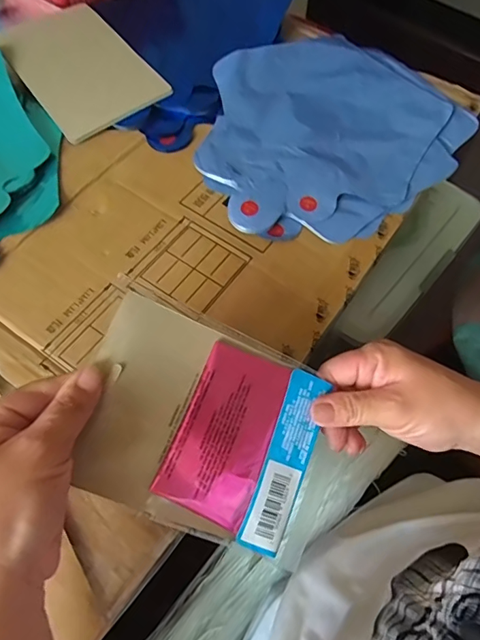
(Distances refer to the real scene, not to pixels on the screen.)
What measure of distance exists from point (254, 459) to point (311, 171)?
27.0 centimetres

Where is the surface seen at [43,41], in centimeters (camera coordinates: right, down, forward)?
(-20.6, -29.1, 50.5)

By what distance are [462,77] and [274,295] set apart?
2128 mm

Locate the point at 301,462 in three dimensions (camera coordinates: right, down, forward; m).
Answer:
(0.039, 0.091, 0.296)

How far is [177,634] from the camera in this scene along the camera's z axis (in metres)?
0.428

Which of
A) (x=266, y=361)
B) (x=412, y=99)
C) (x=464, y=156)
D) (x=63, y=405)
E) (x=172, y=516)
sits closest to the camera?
(x=63, y=405)

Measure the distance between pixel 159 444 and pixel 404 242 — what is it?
0.763 metres

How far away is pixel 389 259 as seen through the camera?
34.30 inches

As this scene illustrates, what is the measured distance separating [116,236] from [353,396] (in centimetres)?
23.6

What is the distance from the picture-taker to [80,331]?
359 millimetres

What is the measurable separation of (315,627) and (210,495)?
0.166 meters

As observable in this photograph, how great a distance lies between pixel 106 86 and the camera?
48.6 centimetres

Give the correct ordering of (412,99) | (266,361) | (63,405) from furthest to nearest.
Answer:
(412,99) > (266,361) > (63,405)

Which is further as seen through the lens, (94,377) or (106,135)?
(106,135)

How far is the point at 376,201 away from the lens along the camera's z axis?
0.423 m

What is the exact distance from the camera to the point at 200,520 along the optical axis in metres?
0.273

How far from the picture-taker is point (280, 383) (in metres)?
0.297

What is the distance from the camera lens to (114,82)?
488mm

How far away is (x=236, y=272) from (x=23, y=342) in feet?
0.564

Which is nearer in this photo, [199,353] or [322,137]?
[199,353]

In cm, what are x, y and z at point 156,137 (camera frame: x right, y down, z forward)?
(-8.0, -17.4, 45.8)

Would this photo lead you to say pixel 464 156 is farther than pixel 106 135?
Yes

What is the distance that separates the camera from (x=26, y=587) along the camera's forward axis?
20.8cm
